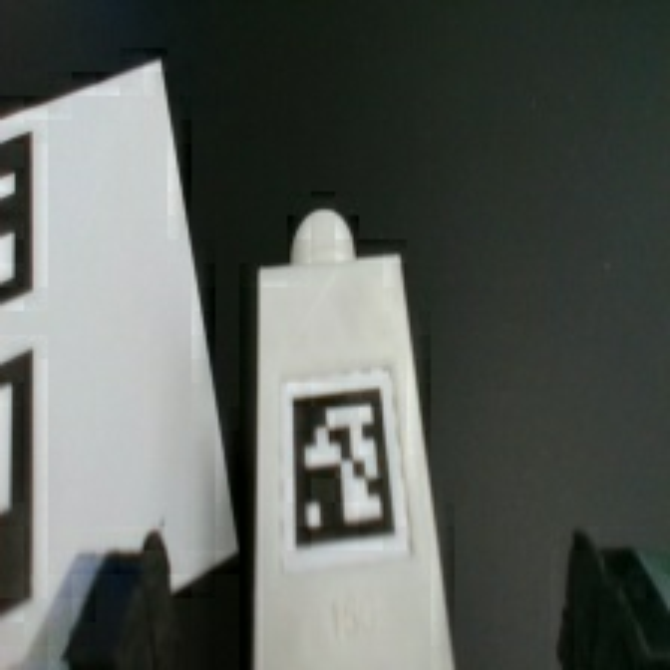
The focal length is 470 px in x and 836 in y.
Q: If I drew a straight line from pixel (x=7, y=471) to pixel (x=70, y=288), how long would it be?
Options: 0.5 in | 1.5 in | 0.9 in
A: 1.5 in
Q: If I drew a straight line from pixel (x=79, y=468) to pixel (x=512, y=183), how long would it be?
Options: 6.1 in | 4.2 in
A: 6.1 in
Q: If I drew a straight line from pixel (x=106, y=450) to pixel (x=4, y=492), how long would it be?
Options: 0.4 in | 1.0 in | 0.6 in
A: 1.0 in
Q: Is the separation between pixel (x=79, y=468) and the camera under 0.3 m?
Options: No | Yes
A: Yes
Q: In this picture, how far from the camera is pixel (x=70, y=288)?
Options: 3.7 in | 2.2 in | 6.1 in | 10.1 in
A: 6.1 in
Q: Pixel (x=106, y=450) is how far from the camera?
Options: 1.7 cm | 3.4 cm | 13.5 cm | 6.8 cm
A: 13.5 cm
